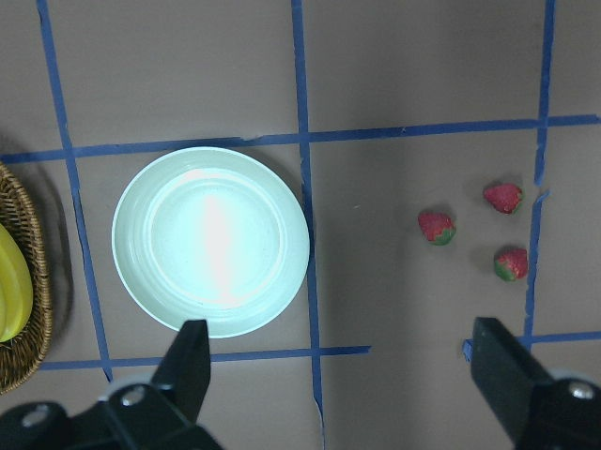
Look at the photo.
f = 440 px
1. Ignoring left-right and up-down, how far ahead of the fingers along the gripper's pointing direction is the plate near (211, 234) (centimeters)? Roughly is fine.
roughly 29 centimeters
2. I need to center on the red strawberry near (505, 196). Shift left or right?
right
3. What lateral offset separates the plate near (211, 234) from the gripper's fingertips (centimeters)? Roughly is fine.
12 centimeters left
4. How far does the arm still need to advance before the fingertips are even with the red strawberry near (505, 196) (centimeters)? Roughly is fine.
roughly 28 centimeters
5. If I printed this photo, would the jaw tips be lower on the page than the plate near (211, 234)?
yes
